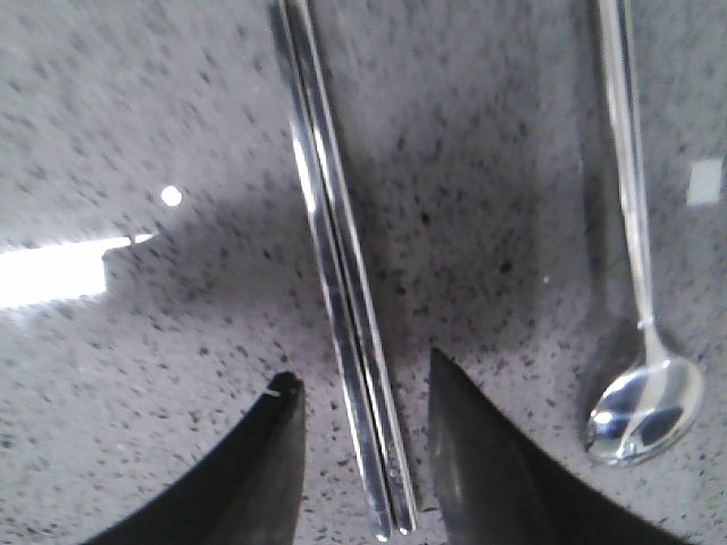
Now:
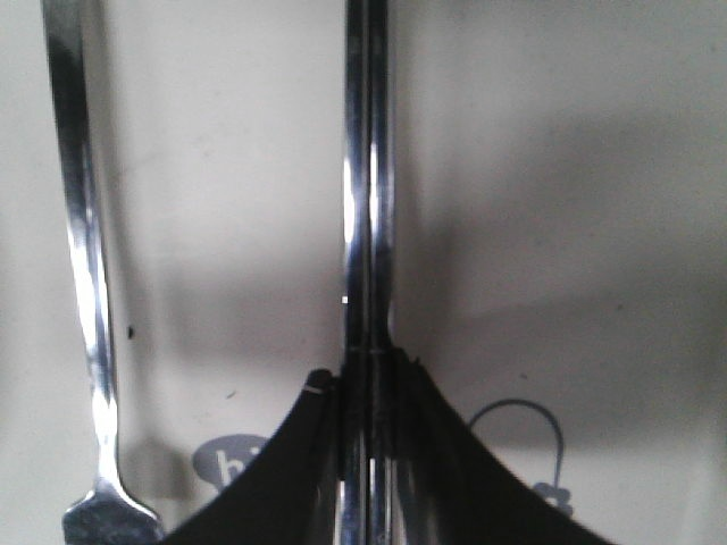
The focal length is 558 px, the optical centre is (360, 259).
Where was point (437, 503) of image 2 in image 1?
on the gripper
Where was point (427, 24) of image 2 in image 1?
out of view
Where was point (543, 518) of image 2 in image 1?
on the gripper
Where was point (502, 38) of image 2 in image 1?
out of view
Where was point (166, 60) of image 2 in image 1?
out of view
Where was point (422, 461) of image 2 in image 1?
on the gripper
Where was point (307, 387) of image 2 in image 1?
on the gripper
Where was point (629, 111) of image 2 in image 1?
out of view
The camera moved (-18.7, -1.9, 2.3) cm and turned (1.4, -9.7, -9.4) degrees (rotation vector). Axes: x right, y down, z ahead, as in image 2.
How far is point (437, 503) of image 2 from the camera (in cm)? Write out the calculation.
Match in image 1: it moves with the camera, so can't triangulate
Depth ~ 7.3 cm
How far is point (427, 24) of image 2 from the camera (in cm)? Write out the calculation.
Match in image 1: out of view, so can't triangulate
Depth ~ 11.1 cm
